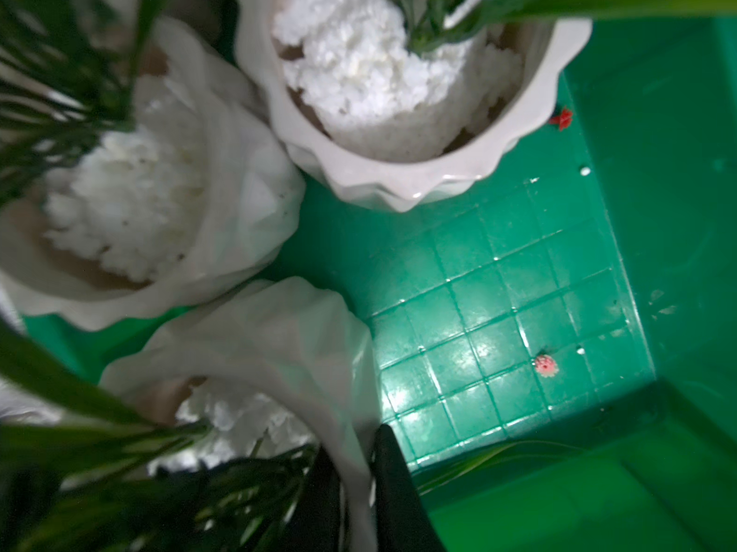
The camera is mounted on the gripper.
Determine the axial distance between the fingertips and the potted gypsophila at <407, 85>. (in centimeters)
4.7 cm.
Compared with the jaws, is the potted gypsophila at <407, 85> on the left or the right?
Right.
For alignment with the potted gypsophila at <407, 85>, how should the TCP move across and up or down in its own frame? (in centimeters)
1.3 cm to the right / 9.2 cm up.
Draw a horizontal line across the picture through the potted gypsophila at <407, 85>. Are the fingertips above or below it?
Below.
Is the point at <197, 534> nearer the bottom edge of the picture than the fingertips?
Yes.
